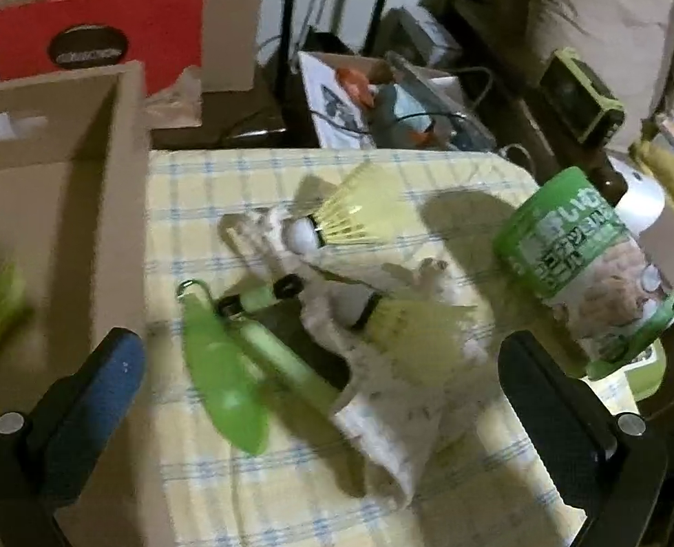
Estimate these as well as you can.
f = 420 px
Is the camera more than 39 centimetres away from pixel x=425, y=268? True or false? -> false
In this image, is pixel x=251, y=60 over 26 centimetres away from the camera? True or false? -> true
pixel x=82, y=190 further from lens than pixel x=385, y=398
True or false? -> true
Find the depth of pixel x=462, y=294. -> around 32.5 centimetres
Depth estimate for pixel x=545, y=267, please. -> around 28.1 centimetres
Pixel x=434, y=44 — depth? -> around 81.0 centimetres
